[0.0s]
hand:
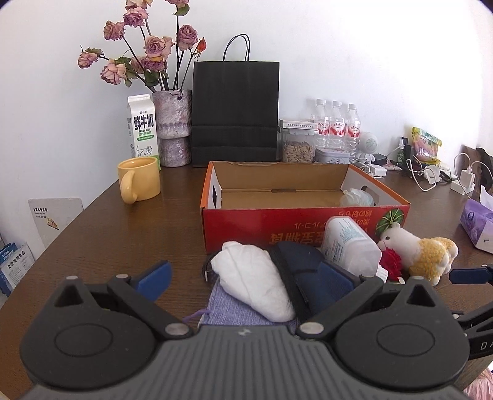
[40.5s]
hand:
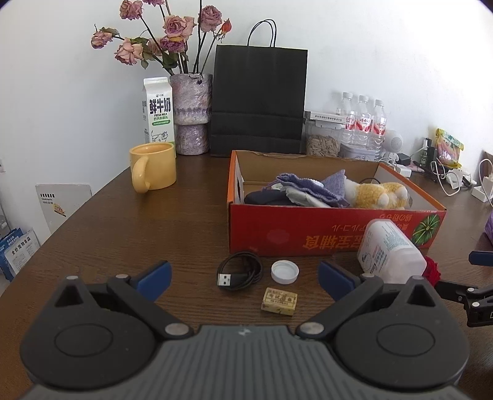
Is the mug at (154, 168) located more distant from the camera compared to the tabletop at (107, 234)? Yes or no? Yes
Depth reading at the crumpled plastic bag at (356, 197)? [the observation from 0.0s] 14.5 inches
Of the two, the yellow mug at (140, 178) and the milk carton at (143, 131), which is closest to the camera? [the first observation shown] The yellow mug
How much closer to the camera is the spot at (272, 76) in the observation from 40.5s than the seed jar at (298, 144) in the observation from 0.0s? 4.8 inches
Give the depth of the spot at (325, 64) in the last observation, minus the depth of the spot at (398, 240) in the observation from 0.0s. 13.4 inches
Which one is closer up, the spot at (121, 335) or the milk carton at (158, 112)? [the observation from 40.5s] The spot at (121, 335)
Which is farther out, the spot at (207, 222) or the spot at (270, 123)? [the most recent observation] The spot at (270, 123)
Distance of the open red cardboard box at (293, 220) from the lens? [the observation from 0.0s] 11.5 inches
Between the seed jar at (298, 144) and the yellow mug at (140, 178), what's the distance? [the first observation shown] 18.1 inches
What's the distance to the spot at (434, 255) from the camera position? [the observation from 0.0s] 8.5 inches
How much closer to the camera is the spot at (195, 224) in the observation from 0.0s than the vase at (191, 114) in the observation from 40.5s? 8.0 inches
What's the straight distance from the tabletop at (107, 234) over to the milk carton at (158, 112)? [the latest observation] 14.8 inches
